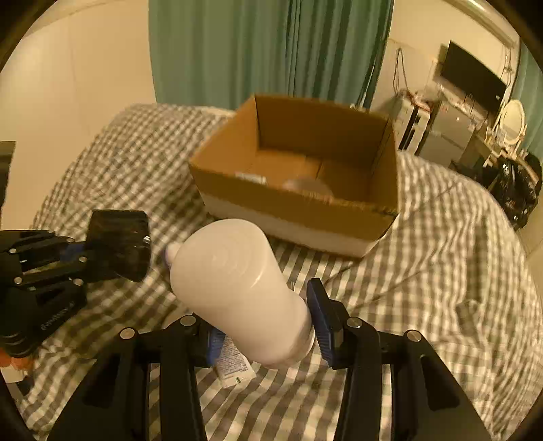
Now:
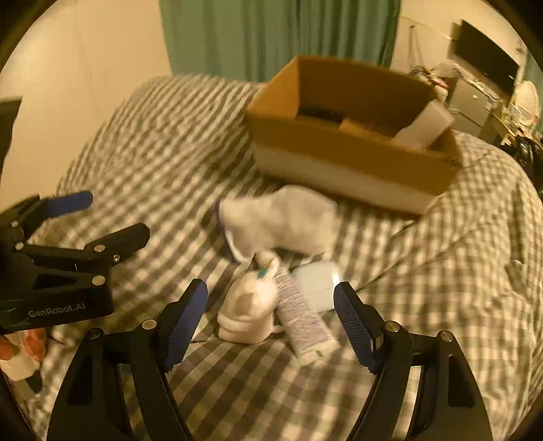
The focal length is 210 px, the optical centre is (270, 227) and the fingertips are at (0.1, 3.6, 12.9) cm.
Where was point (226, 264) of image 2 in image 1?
[174, 297]
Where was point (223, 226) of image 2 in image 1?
[169, 267]
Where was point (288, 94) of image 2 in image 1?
[243, 135]
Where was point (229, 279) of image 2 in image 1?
[175, 311]
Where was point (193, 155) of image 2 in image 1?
[156, 193]
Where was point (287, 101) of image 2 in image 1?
[241, 142]
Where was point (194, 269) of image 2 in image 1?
[148, 299]
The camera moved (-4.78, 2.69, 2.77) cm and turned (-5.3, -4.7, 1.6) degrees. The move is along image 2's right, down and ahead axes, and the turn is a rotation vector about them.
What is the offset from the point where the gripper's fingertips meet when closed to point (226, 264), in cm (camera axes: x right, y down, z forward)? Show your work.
Same point in image 1: (174, 297)
Lens distortion: too large to triangulate
Estimated depth ≈ 20.2 cm
Right of the camera = (x − centre x) × depth / focal length = (226 − 270) × 20.2 / 210 = -4.2 cm
Down from the camera = (y − centre y) × depth / focal length = (264 − 227) × 20.2 / 210 = 3.6 cm
Offset = (right, down, depth) − fingertips = (-4.2, 3.6, 20.2) − (0.1, 3.6, 12.9) = (-4.3, 0.0, 7.3) cm
Is that point where the fingertips would close? no
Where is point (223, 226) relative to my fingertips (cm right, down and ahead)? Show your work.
Same point in image 1: (169, 267)
Lens distortion: too large to triangulate
Estimated depth ≈ 19.6 cm
Right of the camera ≈ -4.5 cm
Down from the camera ≈ -0.2 cm
Offset = (right, down, depth) − fingertips = (-4.5, -0.2, 19.6) − (0.1, 3.6, 12.9) = (-4.6, -3.8, 6.7) cm
Is that point where the fingertips would close? no
